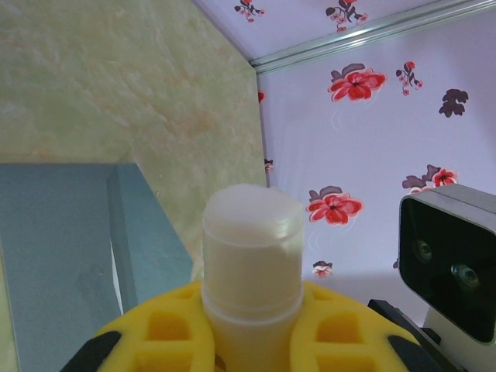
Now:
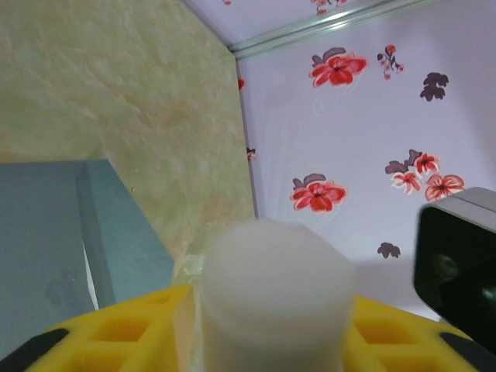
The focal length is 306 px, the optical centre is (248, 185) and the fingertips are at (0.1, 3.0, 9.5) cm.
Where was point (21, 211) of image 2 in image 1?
[58, 207]
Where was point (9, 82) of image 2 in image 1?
[54, 91]
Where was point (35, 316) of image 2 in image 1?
[66, 305]
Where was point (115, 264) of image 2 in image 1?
[138, 262]
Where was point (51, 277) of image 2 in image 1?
[81, 270]
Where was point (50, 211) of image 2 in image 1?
[83, 208]
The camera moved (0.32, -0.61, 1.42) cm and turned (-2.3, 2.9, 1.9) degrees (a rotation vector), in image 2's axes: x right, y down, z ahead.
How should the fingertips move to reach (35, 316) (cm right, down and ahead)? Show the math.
Same point in image 1: (66, 305)
Lens distortion: small, but the shift is too small to rely on once the turn is undone
Depth: about 21.8 cm
Right of the camera: about -15.4 cm
Down from the camera: about 9.5 cm
Offset = (right, down, depth) - fingertips = (-15.4, 9.5, 21.8) - (0.1, 3.0, 9.5) = (-15.5, 6.5, 12.3) cm
Would the fingertips close on that exact spot? no
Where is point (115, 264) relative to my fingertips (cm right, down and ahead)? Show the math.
Same point in image 1: (138, 262)
Lens distortion: small
Without the rotation = (138, 262) rotated by (2.3, -2.9, -1.9) degrees = (124, 254)
Shift in y = 254 - 264 = -10 px
Pixels from centre = 254 - 185 = 69 px
Depth = (focal length * move down - pixels from centre * move ahead) / shift = (306 * (-0.61) - 69 * 1.42) / (-10) = (-186.66 - 97.98) / (-10) = -284.64 / (-10) = 28.5 cm
Right of the camera = (x - centre x) * depth / focal length = (115 - 248) * 28.5 / 306 = -12.4 cm
Down from the camera = (y - centre y) * depth / focal length = (264 - 185) * 28.5 / 306 = 7.4 cm
Offset = (right, down, depth) - fingertips = (-12.4, 7.4, 28.5) - (0.1, 3.0, 9.5) = (-12.5, 4.4, 19.0) cm
Would the fingertips close on that exact spot? no
